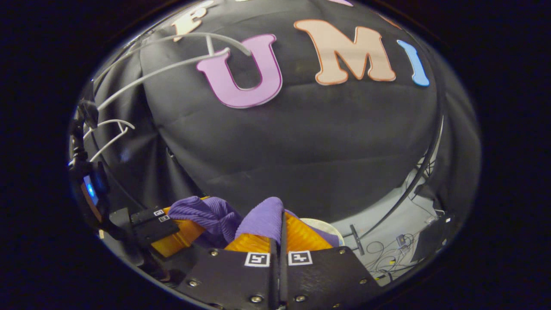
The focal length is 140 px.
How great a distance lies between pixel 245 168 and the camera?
590mm

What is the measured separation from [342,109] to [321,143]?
170mm

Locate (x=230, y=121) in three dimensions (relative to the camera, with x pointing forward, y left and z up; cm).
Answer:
(46.5, 17.0, 15.4)

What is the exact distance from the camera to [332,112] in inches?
16.90

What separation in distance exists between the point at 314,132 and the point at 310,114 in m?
0.082

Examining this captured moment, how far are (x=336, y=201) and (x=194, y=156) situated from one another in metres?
0.822

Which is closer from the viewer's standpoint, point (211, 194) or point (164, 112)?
point (164, 112)

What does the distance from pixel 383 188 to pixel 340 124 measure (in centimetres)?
63.6

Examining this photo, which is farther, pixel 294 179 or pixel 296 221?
pixel 294 179

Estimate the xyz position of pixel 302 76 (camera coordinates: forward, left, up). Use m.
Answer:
(0.357, -0.083, 0.297)

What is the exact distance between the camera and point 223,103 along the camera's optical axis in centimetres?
42.9

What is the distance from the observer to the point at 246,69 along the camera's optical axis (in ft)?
1.178

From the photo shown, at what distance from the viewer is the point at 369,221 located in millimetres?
828

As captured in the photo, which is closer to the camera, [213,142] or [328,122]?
[328,122]

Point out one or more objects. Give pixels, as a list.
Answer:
- light floor [408,219]

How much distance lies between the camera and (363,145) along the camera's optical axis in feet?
1.625

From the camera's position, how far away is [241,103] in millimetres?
433

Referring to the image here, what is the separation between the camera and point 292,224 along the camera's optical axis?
0.111 metres
